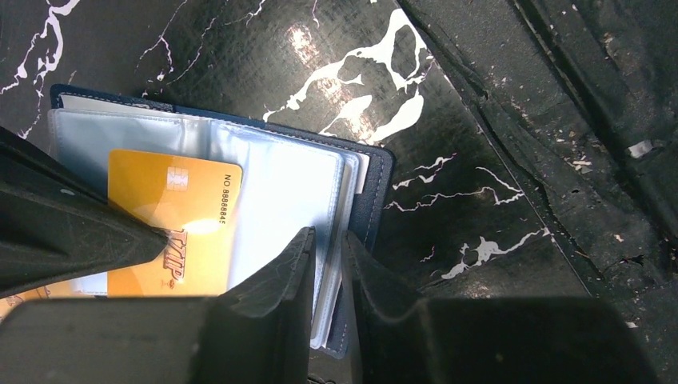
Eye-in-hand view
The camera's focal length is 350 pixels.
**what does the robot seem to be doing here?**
handling a card at a card holder

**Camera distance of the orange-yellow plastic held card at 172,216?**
Somewhere near 15.3 cm.

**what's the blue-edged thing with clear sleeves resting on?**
a black marble-look surface

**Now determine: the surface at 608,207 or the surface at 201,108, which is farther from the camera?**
The surface at 201,108 is further.

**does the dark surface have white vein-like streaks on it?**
yes, it has white marble-like streaks.

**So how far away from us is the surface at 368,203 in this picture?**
Around 14.6 cm.

